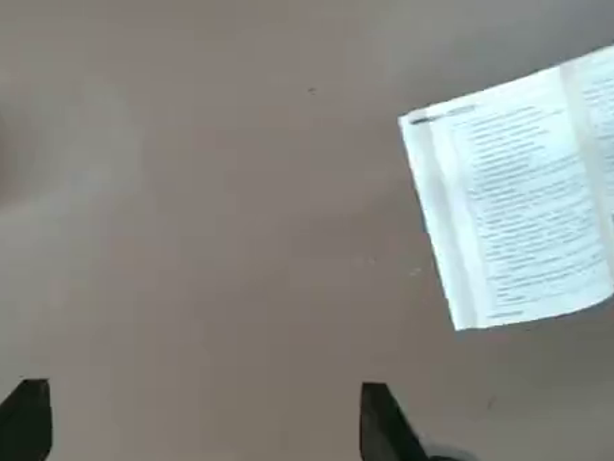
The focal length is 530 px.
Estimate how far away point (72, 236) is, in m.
0.56
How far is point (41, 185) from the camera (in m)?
0.56
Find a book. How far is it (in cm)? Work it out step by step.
Pixel: (540, 170)
Opposite edges: (531, 75), (595, 303)
Size in the image = sqrt((595 - 531)^2 + (303 - 75)^2) = 237 px
Physical size: about 23.6 cm
Distance = focal length * physical size / size in the image = 530 * 23.6 / 237 = 52.8 cm
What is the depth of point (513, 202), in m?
0.51
